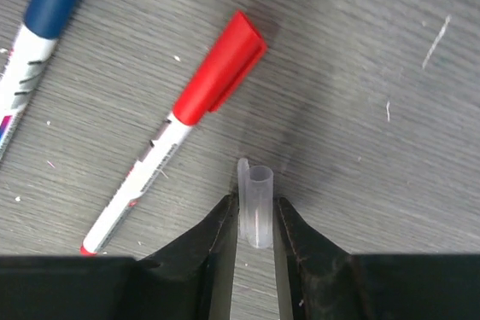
Given the pen near x=240, y=47 and the translucent plastic cap near x=255, y=180, return the one farther from the camera. Use a full sentence. Depth comparison of the pen near x=240, y=47 and the translucent plastic cap near x=255, y=180: the farther is the translucent plastic cap.
Can I get the width of the translucent plastic cap near x=255, y=180? Use a full sentence. The breadth of the translucent plastic cap near x=255, y=180 is about 0.6in.
